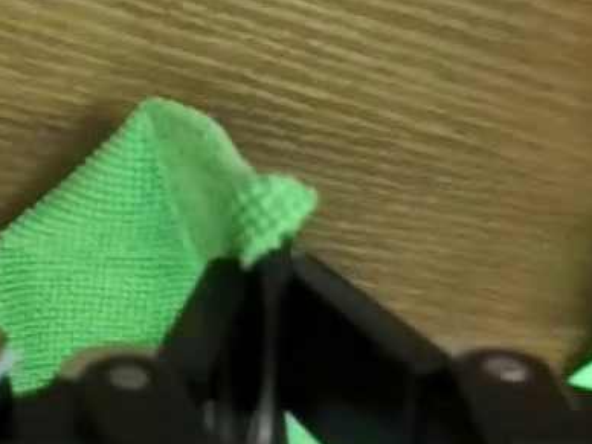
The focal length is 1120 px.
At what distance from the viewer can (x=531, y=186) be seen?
0.274 meters

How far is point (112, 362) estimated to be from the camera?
124mm

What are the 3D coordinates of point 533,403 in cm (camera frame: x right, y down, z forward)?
(2.4, 1.9, 12.5)

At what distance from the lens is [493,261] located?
0.915ft

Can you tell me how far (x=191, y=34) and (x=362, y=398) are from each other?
11.8 cm

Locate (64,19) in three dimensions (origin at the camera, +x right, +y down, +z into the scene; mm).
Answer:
(-47, -42, 226)

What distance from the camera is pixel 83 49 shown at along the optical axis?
22.9 cm

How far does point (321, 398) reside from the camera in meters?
0.149

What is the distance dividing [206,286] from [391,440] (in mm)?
44

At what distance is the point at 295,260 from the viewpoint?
0.545 feet

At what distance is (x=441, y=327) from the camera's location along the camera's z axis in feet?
0.924

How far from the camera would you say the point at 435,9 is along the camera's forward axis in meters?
0.250

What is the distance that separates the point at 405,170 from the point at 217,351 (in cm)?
13.6

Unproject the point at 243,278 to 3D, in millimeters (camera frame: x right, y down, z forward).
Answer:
(-8, 8, 156)

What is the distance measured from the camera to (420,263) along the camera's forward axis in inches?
10.76
